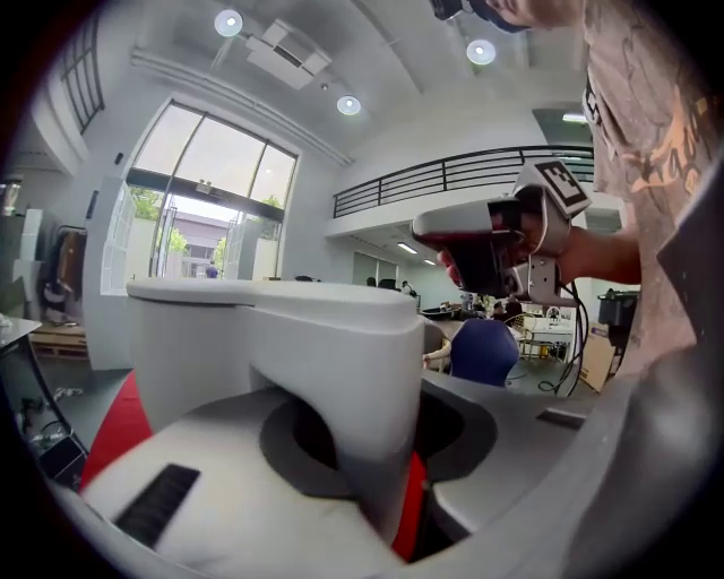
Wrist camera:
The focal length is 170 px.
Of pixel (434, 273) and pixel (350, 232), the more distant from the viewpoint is pixel (434, 273).
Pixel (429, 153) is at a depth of 2.60 m.
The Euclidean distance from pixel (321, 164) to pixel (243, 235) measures 2.63 m.
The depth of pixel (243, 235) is 1.86 m.
